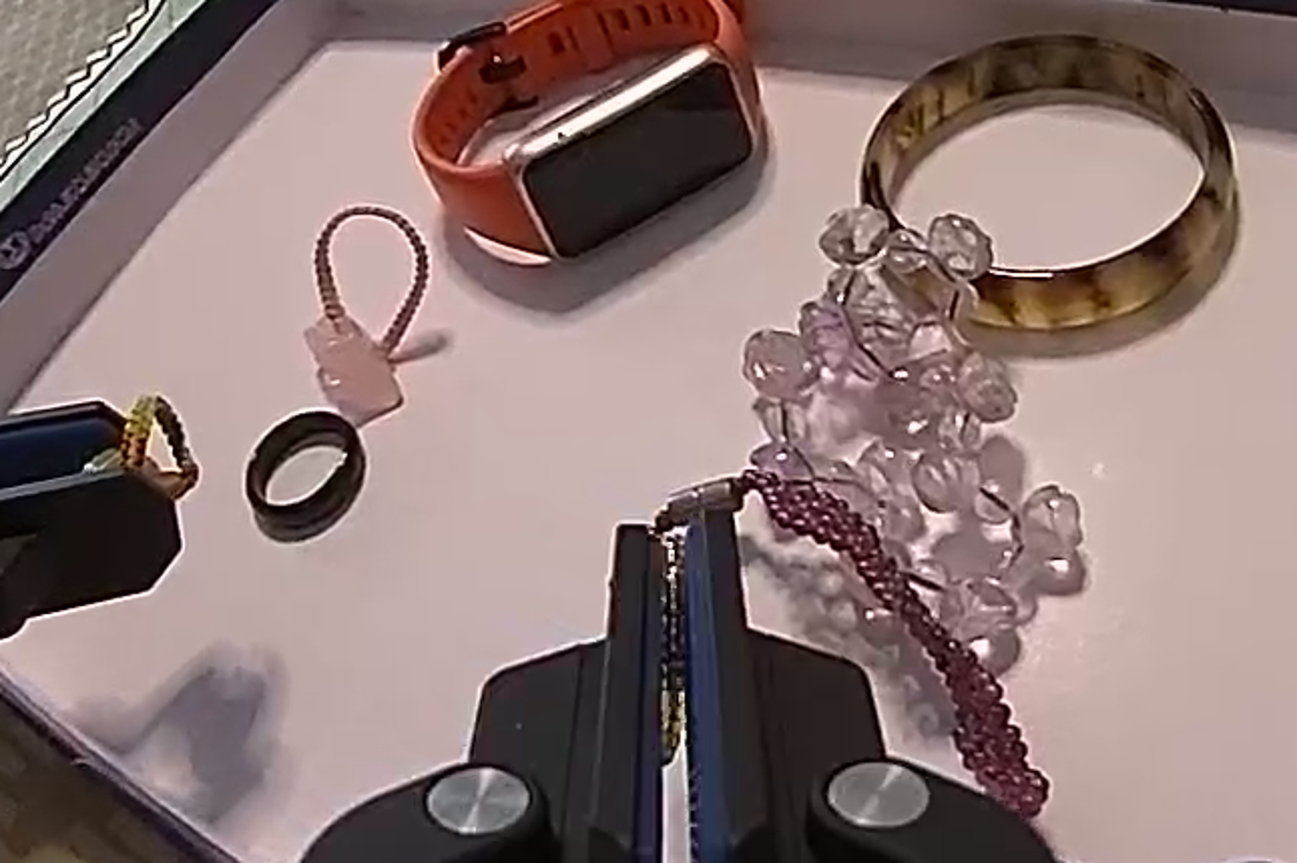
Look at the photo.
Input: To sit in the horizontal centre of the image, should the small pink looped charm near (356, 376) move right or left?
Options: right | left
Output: right
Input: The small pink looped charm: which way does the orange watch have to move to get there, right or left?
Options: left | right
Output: left
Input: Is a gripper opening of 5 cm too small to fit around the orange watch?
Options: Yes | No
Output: Yes
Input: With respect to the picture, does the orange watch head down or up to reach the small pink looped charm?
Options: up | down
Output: down
